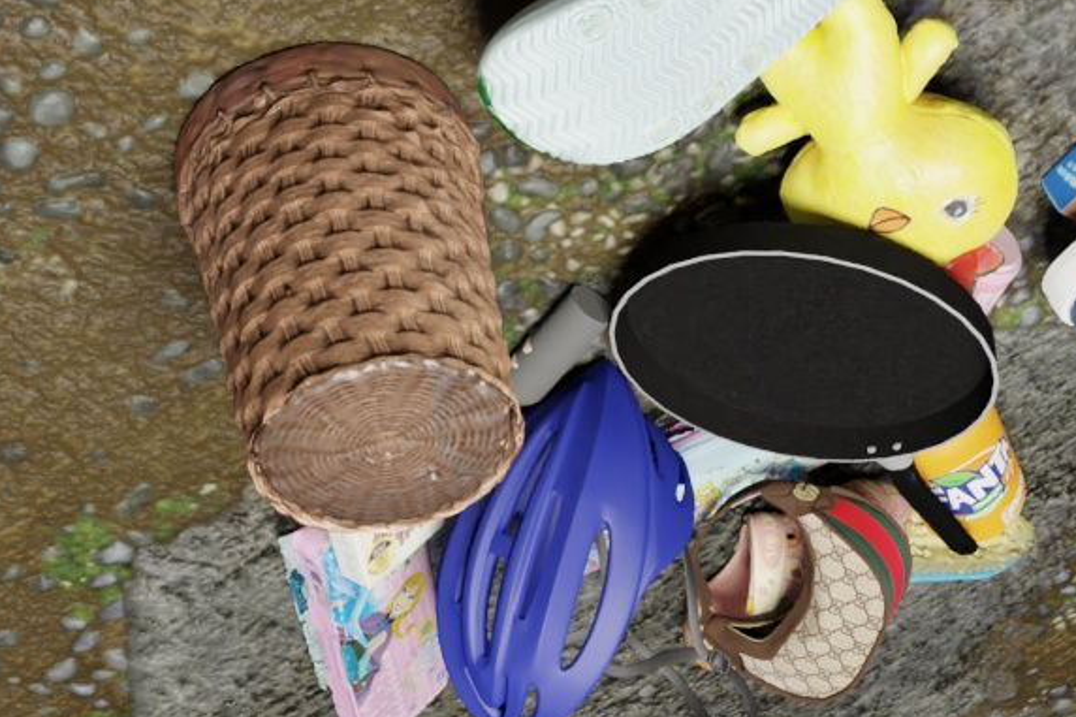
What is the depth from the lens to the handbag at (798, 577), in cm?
114.1
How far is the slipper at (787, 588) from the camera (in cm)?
121.2
